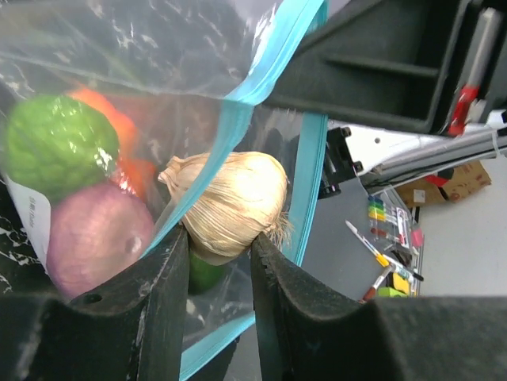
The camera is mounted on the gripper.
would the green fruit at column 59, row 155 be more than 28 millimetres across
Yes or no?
Yes
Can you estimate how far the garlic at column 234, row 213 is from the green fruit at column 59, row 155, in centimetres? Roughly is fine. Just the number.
14
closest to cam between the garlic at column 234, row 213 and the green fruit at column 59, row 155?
garlic
